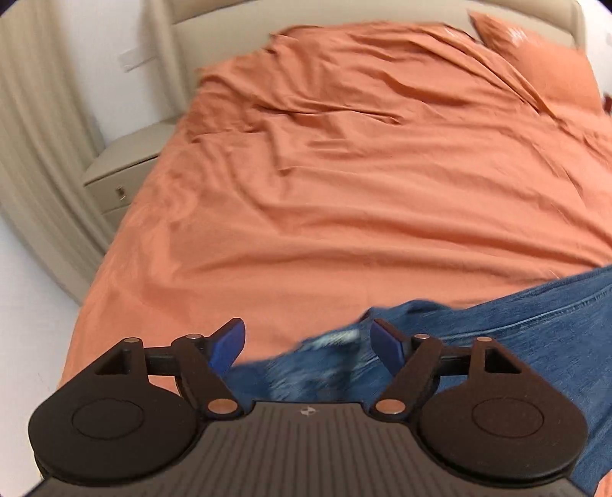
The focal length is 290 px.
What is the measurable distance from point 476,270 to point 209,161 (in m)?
0.500

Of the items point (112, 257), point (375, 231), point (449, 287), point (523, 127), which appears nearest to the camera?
point (449, 287)

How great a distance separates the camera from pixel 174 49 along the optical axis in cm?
73.0

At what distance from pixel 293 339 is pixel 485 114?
65.6cm

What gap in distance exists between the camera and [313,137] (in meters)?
0.505

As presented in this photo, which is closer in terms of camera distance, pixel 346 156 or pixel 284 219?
pixel 284 219

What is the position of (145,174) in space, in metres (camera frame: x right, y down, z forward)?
(-0.552, -0.275, 0.839)

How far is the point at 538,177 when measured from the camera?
373 mm

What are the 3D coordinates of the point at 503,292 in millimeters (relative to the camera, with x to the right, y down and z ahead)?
(221, 43, 261)

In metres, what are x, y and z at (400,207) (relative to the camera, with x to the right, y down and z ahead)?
(0.122, -0.060, 0.353)

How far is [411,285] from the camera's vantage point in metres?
0.279

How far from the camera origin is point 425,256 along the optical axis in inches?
11.50

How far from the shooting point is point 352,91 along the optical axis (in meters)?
0.547

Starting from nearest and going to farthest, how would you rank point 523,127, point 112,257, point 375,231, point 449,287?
point 449,287 < point 375,231 < point 112,257 < point 523,127

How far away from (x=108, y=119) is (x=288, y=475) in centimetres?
144.1

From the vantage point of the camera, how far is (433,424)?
5.0cm

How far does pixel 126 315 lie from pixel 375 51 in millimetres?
735

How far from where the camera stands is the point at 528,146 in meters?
0.432

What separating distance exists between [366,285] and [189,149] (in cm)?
53.3

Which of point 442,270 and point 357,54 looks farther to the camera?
point 357,54

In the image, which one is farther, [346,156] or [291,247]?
[346,156]

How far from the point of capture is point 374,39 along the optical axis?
1.804ft

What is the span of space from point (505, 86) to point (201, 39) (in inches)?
37.86
